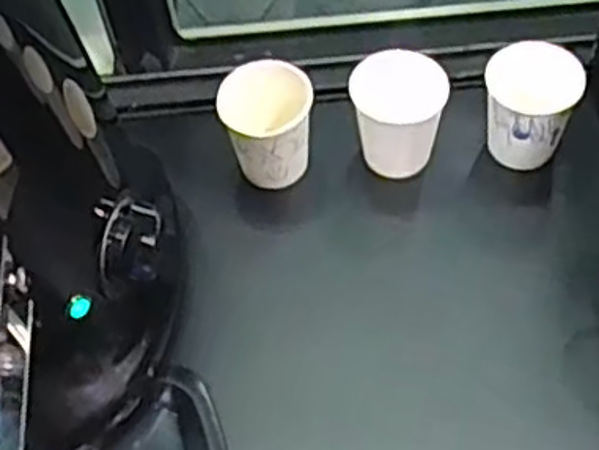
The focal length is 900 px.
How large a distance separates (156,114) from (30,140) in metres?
0.26

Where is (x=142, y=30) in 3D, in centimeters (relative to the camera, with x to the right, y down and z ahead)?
(-12.8, -15.8, 73.6)

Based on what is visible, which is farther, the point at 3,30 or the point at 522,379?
the point at 522,379

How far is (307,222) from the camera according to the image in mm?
693

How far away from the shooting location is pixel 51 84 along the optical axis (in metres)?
0.51

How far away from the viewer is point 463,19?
0.74 metres

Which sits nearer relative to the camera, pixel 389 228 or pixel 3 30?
pixel 3 30

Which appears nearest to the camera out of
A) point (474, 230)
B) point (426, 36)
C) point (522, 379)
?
point (522, 379)

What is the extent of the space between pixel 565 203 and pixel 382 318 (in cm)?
16.4

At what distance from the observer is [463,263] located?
660 mm

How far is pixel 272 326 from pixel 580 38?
13.05 inches

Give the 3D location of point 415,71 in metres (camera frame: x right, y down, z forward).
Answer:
(0.084, -0.110, 0.644)

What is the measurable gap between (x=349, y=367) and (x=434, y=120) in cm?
19.4

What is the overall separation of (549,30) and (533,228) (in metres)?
0.16

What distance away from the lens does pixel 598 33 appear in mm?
689

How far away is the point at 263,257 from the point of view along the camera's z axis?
673 mm

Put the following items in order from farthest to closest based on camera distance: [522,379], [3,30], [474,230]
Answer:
1. [474,230]
2. [522,379]
3. [3,30]

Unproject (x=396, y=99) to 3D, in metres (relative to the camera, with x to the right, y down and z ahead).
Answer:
(0.071, -0.091, 0.651)

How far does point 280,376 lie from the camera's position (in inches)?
24.32

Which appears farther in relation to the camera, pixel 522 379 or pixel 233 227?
pixel 233 227

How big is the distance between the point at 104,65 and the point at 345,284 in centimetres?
27.9

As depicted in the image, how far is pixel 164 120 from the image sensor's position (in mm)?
758

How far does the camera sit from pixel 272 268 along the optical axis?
0.67m
